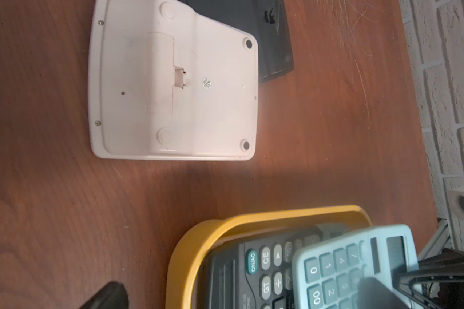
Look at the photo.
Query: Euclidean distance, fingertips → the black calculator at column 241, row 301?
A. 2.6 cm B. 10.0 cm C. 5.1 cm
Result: B
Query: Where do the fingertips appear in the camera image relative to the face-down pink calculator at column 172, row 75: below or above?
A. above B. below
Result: B
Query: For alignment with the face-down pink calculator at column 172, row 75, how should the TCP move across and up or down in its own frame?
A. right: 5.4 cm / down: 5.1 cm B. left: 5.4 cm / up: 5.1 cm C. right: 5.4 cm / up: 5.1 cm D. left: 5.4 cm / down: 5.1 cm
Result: B
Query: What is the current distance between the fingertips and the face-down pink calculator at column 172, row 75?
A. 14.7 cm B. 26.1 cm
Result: A
